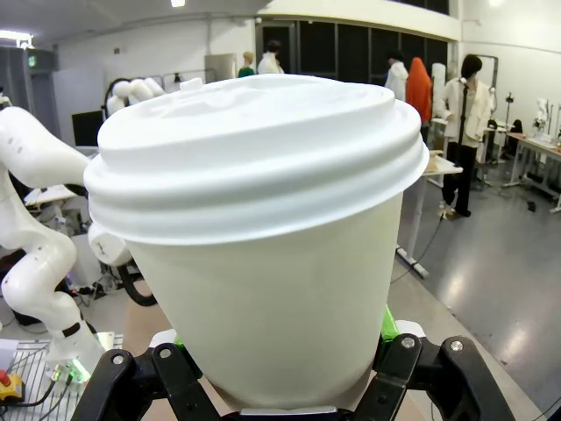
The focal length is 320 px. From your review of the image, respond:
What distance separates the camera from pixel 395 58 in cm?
312.1

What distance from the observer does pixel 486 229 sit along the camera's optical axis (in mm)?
2815

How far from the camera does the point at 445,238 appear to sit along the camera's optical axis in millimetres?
2729

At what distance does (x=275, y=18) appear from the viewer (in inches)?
196.31

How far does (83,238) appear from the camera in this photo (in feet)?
6.75

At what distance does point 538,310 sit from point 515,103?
4.16 m

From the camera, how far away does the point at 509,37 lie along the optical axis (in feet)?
12.71

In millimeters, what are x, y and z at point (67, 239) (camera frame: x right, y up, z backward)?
(-542, -57, -679)

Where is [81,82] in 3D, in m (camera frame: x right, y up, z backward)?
(-3.465, 2.343, -4.405)

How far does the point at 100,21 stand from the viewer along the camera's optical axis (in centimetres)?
382.9

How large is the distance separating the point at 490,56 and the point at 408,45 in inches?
70.79

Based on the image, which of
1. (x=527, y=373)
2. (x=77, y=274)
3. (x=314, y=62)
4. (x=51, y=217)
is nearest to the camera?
(x=527, y=373)

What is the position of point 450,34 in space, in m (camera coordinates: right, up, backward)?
(3.711, 3.983, -5.440)

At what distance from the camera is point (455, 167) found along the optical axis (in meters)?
1.81

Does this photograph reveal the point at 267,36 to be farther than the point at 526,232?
Yes

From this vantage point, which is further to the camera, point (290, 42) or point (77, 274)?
point (290, 42)

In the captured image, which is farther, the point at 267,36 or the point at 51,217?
the point at 267,36

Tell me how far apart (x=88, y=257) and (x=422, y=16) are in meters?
6.98

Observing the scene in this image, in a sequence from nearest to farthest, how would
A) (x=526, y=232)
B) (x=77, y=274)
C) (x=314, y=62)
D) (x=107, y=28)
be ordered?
(x=77, y=274) → (x=526, y=232) → (x=107, y=28) → (x=314, y=62)

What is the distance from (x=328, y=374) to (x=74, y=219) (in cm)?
250.3

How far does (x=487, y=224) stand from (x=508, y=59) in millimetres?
3563

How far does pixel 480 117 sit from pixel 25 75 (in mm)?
6418

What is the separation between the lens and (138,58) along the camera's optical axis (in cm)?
471.8
